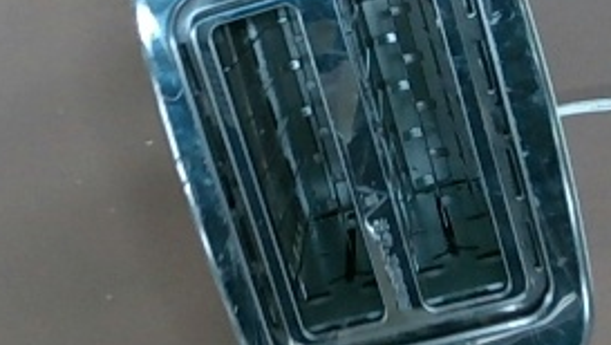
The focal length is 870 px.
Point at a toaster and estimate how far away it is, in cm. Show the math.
Position in the image: (361, 128)
Edge pixels: (183, 188), (549, 84)
Span in the image = √((549 - 183)² + (188 - 84)²) = 380 px
True span ≈ 15.4 cm
Distance from the camera = focal length × true span / span in the image = 870 × 15.4 / 380 = 35.3 cm
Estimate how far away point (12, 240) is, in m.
0.581
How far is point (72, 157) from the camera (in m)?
0.564
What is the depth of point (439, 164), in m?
0.377
